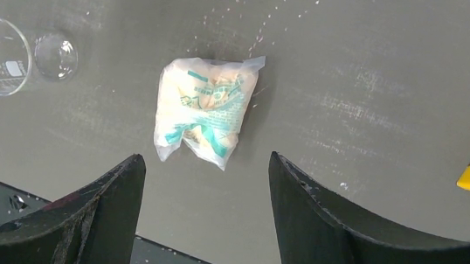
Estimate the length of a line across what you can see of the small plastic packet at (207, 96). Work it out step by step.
Real size ~ 8.2 cm
Endpoints: (199, 157), (213, 60)
Size in the image = sqrt((213 - 199)**2 + (157 - 60)**2) = 98 px
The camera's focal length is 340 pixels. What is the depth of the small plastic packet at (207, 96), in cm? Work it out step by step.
Depth = focal length * real size / size in the image = 340 * 8.2 / 98 = 28.4 cm
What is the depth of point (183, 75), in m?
0.26
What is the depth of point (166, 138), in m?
0.28
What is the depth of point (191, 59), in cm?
25.9
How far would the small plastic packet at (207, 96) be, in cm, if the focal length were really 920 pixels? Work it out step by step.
Depth = focal length * real size / size in the image = 920 * 8.2 / 98 = 77.0 cm
